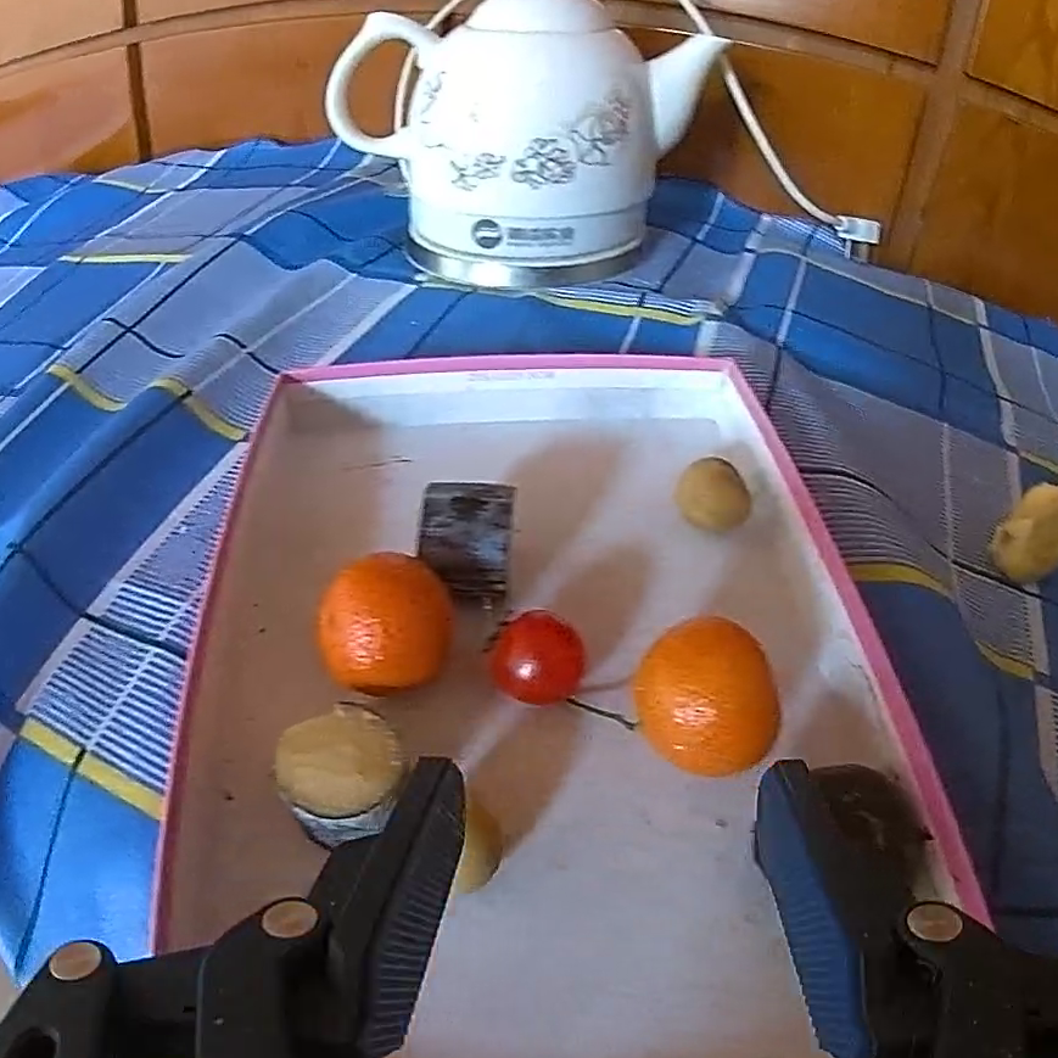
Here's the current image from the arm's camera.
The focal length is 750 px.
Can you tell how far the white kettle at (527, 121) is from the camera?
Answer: Around 33.4cm
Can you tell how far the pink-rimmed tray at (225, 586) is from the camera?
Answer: Around 20.5cm
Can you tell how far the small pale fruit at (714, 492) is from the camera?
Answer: Around 25.5cm
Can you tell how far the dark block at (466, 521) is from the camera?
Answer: Around 21.5cm
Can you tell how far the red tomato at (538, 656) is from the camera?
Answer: Around 19.9cm
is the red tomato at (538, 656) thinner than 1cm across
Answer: No
